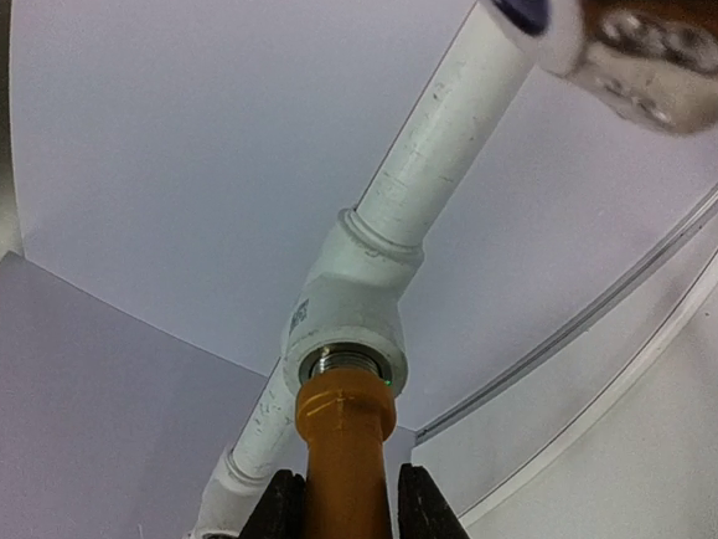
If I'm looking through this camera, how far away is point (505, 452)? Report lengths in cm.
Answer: It's roughly 57.1 cm from the lens.
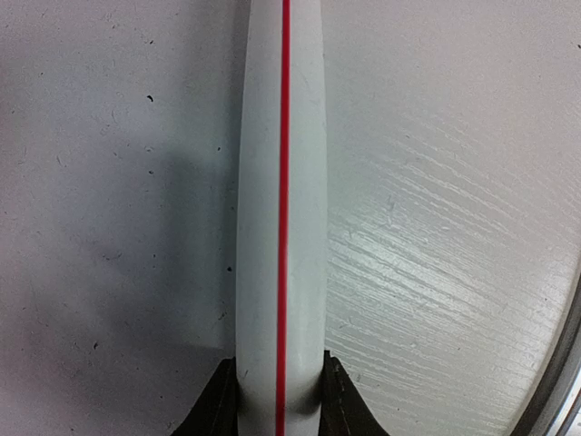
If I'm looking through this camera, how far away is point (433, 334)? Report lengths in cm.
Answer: It's roughly 9.5 cm from the lens.
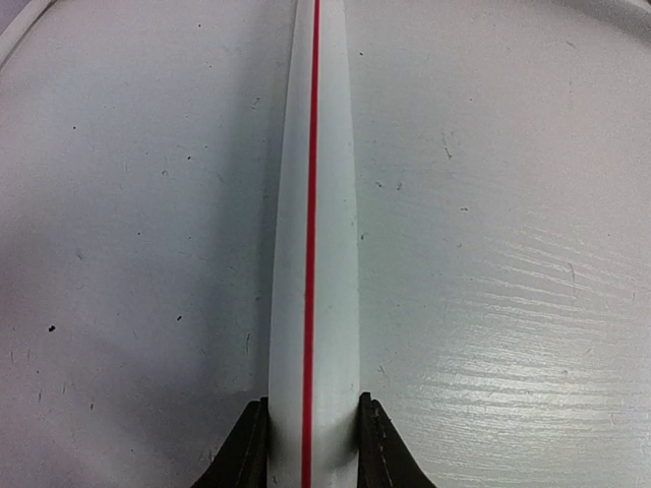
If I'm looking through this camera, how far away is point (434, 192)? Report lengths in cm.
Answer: It's roughly 12.2 cm from the lens.
